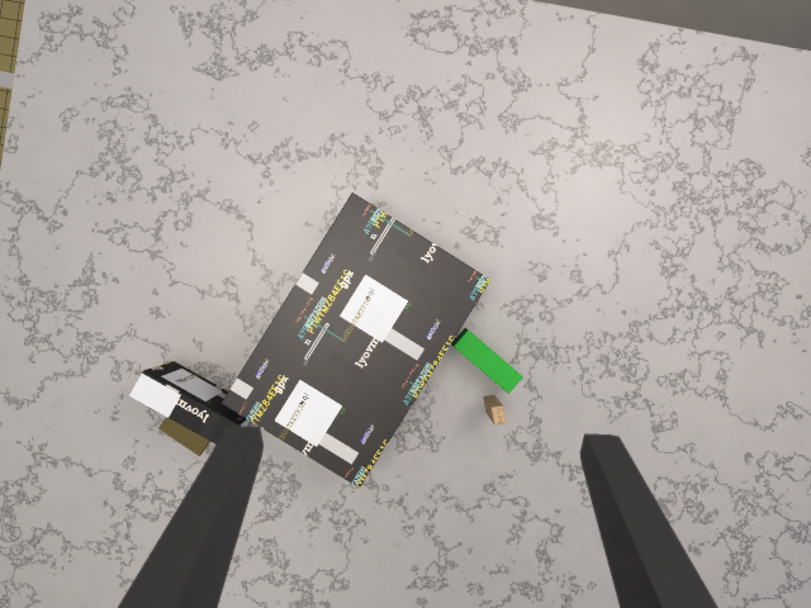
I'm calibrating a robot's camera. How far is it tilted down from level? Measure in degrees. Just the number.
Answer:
88
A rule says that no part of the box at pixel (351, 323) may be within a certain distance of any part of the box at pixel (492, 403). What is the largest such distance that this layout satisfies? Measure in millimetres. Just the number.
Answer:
68
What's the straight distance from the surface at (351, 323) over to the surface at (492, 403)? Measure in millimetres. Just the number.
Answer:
160
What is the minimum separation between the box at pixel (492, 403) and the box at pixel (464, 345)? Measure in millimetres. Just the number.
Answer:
11
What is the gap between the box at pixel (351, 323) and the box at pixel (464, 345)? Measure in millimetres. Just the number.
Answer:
10
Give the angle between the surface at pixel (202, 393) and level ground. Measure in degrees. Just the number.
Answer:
90
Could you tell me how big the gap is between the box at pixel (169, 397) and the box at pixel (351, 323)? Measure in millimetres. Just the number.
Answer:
10
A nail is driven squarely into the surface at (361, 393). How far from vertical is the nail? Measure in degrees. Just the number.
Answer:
0
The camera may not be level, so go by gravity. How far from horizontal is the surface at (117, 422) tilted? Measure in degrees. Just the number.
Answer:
0
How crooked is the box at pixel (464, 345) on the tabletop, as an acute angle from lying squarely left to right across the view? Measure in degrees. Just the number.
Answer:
41
